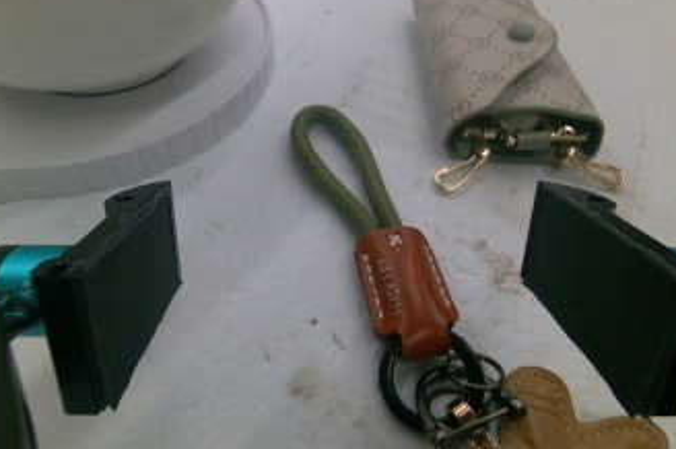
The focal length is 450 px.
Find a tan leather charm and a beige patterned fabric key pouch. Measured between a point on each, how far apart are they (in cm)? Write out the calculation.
Tan leather charm: at (413, 309), depth ≈ 12.3 cm
Beige patterned fabric key pouch: at (518, 116), depth ≈ 16.9 cm
Offset across the image ≈ 8.0 cm
Depth offset = 16.9 − 12.3 = 4.6 cm
Total distance = √(offset across the image² + depth offset²) = √(8.0² + 4.6²) = 9.2 cm
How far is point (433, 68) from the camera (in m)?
0.189
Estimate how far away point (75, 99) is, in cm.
16.7
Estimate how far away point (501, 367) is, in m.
0.127
